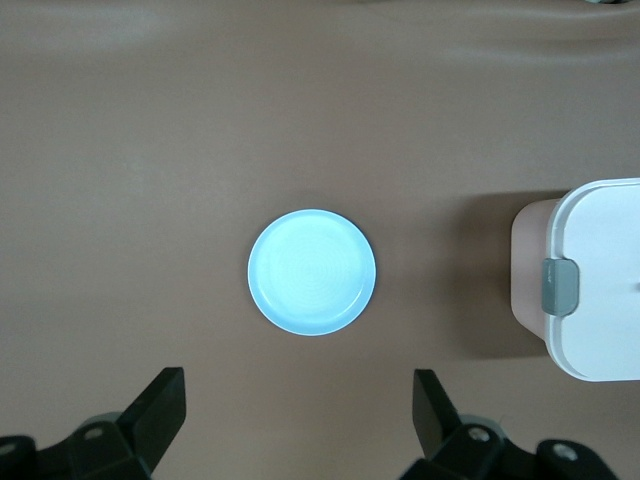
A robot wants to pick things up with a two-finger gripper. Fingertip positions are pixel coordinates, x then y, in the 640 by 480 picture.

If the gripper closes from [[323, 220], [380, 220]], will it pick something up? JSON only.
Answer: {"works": false, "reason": "finger_hits_object"}

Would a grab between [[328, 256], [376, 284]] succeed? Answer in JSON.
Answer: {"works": false, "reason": "slips"}

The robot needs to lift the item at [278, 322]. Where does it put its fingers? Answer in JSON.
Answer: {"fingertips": [[325, 271], [380, 269]]}

